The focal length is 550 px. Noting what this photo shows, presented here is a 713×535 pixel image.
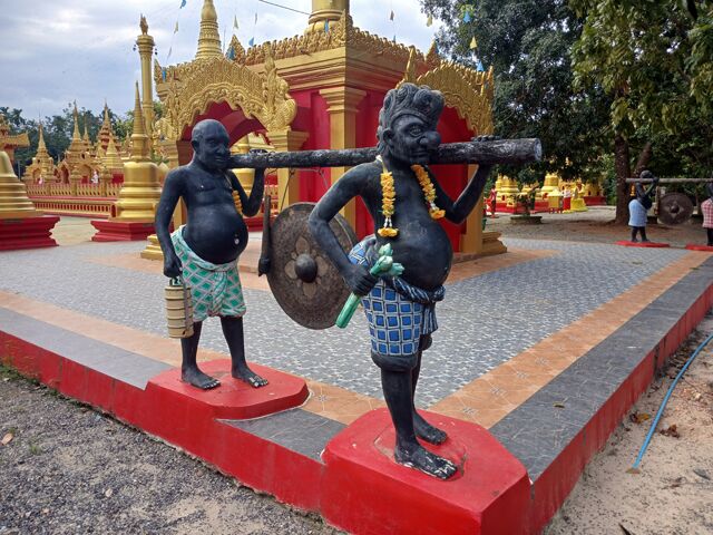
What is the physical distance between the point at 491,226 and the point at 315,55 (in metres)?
12.9

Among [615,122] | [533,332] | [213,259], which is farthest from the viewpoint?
[615,122]

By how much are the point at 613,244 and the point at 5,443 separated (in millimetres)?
12752

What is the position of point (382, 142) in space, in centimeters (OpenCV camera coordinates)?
(11, -54, 239)

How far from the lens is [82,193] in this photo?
81.8 feet

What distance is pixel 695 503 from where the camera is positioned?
9.51 feet

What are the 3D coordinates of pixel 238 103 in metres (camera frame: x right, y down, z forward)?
(-1.80, -2.52, 8.48)

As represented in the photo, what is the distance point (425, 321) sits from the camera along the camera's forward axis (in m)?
2.47

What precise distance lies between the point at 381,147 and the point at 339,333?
3271mm

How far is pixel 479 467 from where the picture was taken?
7.88ft

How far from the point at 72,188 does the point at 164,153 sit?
17.4 metres

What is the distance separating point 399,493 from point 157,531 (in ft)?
3.93

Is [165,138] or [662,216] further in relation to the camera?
[662,216]

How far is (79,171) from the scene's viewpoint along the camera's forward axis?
97.8 ft

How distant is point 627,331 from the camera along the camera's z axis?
506 cm

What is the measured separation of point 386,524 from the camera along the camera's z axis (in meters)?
2.34

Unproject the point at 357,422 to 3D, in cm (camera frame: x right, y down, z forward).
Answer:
(0, 80, 284)

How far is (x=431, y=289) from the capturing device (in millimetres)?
2416

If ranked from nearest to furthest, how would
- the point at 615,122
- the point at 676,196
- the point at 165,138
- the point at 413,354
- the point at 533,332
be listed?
1. the point at 413,354
2. the point at 533,332
3. the point at 615,122
4. the point at 165,138
5. the point at 676,196

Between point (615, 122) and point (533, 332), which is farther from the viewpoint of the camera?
point (615, 122)

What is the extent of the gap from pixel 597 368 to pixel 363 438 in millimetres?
2221

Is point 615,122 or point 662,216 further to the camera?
point 662,216

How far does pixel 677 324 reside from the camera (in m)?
5.49
